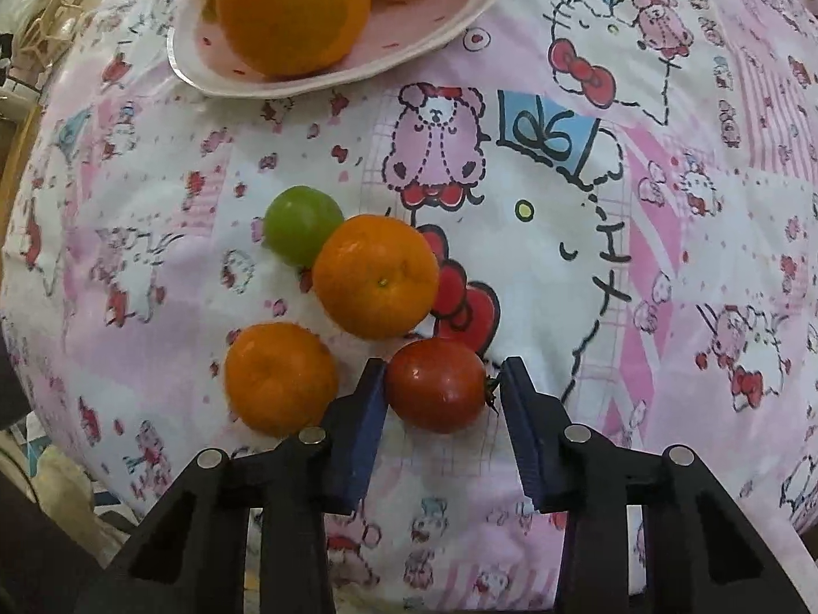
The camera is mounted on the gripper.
Reading the picture upward from its lower edge, which comes last, the green fruit located at x=297, y=232 or the red tomato located at x=435, y=385?
the green fruit
In Hebrew reading order, which of the red tomato located at x=435, y=385 or the green fruit located at x=297, y=232 would be read first?
the red tomato
Which edge should a side-to-side scan start from, right or left, if the red tomato located at x=435, y=385 is meant to come after the green fruit located at x=297, y=232?
left
